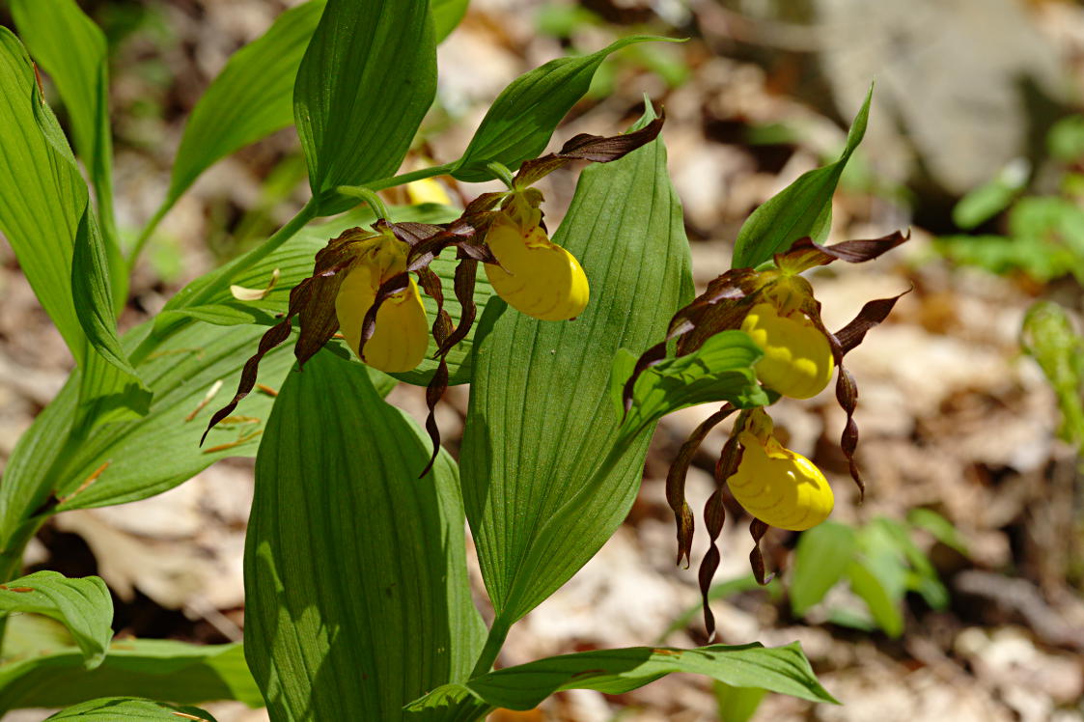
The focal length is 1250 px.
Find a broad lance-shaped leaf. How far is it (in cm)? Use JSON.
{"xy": [569, 386], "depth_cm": 31.9}
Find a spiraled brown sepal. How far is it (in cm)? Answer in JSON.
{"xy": [308, 313], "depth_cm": 30.0}
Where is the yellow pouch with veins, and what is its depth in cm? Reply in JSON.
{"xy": [391, 316], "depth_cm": 28.6}
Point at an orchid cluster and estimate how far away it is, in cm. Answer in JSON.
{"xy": [403, 270], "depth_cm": 29.2}
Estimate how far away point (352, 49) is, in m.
0.304
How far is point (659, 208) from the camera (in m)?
0.333
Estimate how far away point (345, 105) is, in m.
0.308
